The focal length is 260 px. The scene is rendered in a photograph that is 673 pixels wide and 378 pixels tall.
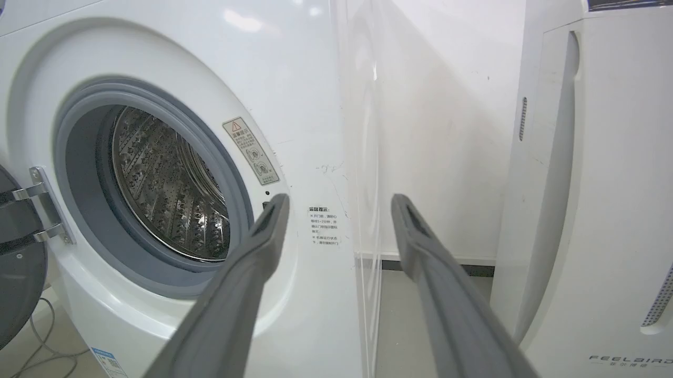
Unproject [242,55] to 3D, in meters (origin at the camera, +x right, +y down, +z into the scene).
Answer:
(-0.087, -0.122, 0.239)

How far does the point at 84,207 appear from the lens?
0.414 meters

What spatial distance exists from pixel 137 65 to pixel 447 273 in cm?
37.1

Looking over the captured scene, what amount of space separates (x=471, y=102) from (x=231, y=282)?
75.8 centimetres

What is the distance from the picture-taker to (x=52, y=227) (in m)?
0.413

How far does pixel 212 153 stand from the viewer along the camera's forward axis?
0.992 ft

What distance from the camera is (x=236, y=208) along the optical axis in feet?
1.064

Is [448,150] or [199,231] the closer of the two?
[199,231]

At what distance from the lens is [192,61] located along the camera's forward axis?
0.265m

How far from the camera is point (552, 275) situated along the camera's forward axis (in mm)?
431

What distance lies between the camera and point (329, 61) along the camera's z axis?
224 mm

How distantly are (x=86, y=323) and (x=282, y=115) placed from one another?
62.5cm

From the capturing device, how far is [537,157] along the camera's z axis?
0.434 metres

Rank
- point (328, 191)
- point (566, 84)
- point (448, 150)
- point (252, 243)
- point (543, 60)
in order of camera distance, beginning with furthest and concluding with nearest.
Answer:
point (448, 150) → point (543, 60) → point (566, 84) → point (328, 191) → point (252, 243)

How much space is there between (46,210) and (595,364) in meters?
1.043

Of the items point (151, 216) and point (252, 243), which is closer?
point (252, 243)

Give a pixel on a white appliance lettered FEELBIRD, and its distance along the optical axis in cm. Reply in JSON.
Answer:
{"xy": [600, 210], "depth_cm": 36.1}

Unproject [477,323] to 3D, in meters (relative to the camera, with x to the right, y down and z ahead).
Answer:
(0.034, 0.033, 0.061)

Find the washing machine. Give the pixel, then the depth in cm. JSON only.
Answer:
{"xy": [173, 174], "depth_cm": 62.1}
